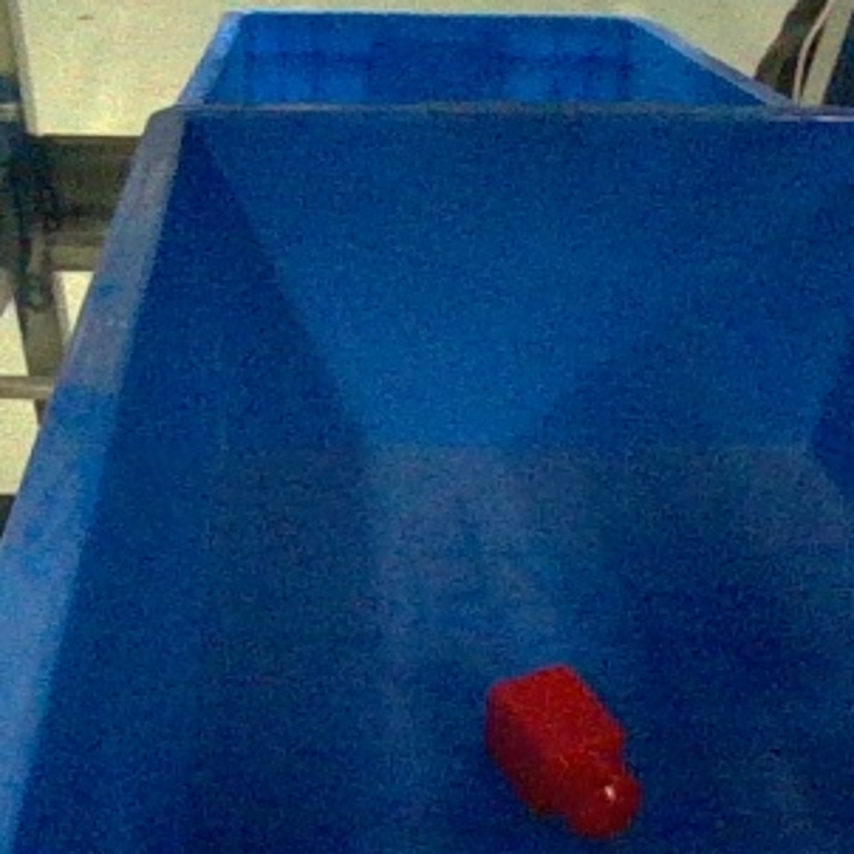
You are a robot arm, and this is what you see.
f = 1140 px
the bright red plastic block at 550,733 distance from the dark blue bin at 267,55 = 700 mm
width of the bright red plastic block = 40 mm
approx. length of the bright red plastic block = 61 mm
the dark blue bin at 267,55 range from camera = 889 mm
